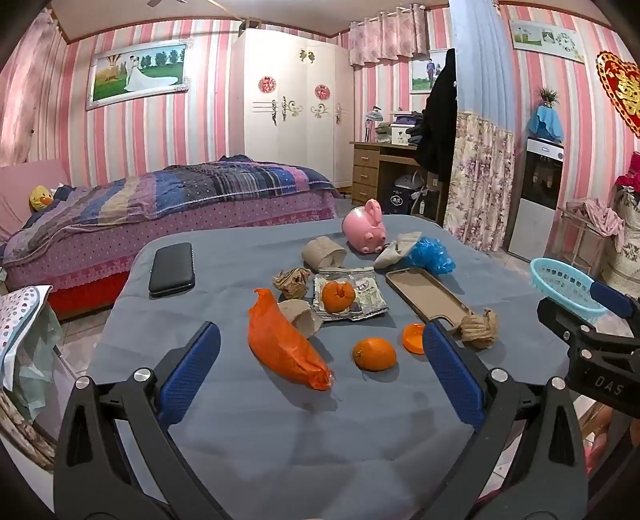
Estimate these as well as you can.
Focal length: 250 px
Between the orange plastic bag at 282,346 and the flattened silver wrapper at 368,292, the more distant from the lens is the flattened silver wrapper.
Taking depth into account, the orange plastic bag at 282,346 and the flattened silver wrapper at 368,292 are 172 mm apart.
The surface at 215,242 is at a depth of 487 mm.
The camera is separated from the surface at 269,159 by 2603 mm.
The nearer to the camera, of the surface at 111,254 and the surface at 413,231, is the surface at 413,231.
